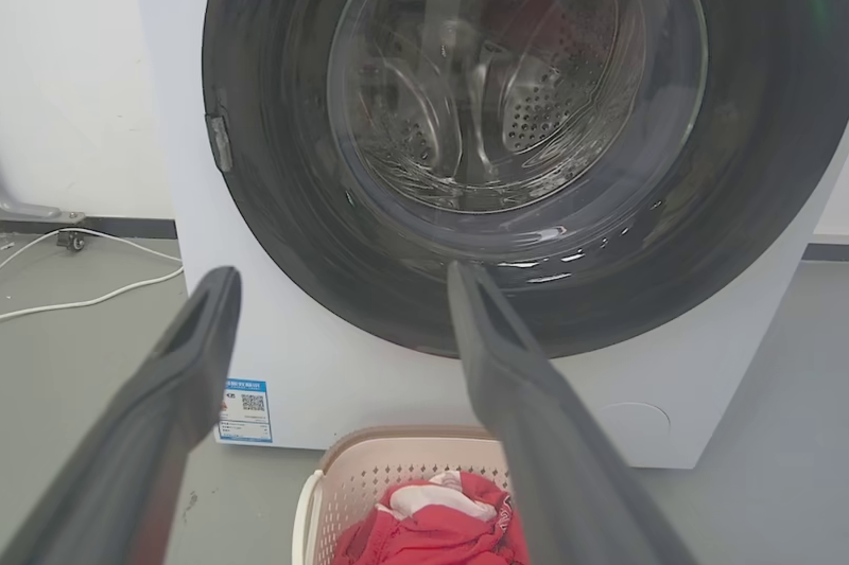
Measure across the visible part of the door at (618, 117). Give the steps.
Real span ≈ 48.7 cm
Endpoints: (205, 117), (847, 117)
Apparent span = 847 − 205 = 642 px
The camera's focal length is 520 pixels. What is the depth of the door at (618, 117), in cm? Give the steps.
Depth = focal length × real span / apparent span = 520 × 48.7 / 642 = 39.4 cm
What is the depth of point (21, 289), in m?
1.03
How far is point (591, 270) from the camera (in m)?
0.47
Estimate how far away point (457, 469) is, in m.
0.56
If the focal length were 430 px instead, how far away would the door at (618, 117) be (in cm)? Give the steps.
Depth = focal length × real span / apparent span = 430 × 48.7 / 642 = 32.6 cm
